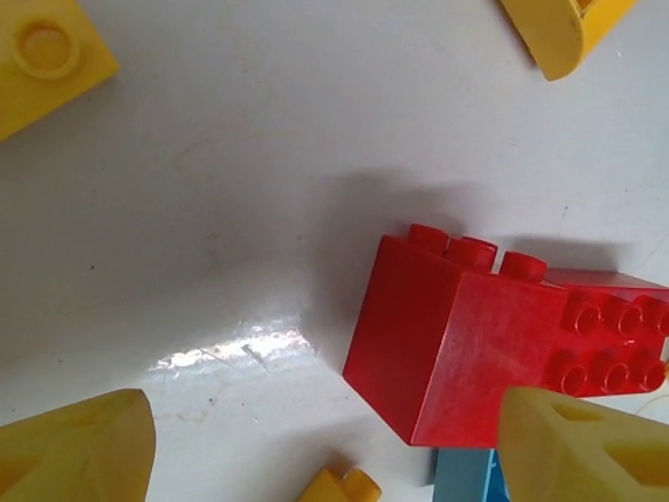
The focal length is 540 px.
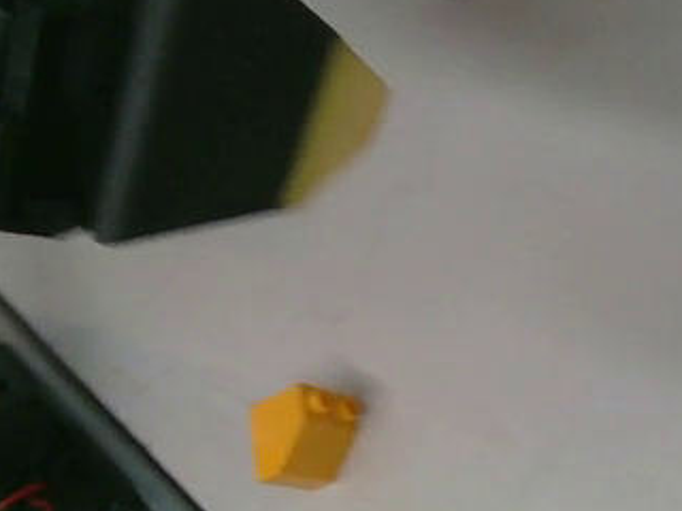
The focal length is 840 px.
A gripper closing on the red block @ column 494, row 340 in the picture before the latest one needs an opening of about 4 cm.
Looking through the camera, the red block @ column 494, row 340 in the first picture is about 11 cm away.
